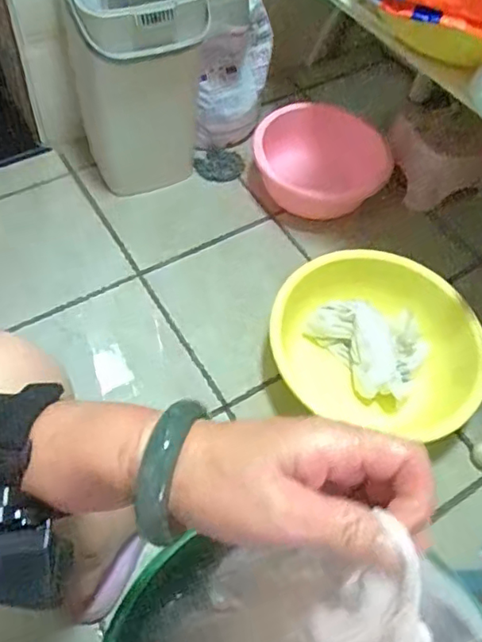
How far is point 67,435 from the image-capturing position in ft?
0.863

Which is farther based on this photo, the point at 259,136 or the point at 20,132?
the point at 20,132

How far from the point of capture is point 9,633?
27.34 inches

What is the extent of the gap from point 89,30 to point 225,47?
0.928 ft

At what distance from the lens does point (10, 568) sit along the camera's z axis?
0.239 meters

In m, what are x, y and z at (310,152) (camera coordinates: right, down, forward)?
(0.146, -0.359, 1.178)

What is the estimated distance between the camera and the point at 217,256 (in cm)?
107.0

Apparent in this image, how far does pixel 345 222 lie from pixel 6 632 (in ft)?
2.922

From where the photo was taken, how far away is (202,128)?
3.610 ft

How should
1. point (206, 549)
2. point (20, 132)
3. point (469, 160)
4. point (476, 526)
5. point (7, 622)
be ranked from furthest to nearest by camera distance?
point (20, 132), point (469, 160), point (476, 526), point (7, 622), point (206, 549)

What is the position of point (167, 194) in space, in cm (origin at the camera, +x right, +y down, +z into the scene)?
(-15.2, -26.6, 114.6)

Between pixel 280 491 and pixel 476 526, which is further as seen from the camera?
pixel 476 526

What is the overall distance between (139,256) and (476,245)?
0.663 m

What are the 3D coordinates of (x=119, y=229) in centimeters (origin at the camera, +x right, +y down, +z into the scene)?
(-24.1, -18.2, 108.8)

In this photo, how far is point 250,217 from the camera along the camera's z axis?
1104 millimetres

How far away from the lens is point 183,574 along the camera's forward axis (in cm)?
51.7

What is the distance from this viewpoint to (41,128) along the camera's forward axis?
120.6cm

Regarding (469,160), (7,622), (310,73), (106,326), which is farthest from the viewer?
(310,73)

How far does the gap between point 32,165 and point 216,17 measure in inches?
18.93

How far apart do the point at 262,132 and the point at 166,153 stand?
202mm

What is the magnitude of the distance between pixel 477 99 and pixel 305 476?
0.658 metres

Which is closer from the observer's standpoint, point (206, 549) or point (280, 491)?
point (280, 491)

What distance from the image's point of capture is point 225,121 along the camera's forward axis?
112.7 cm
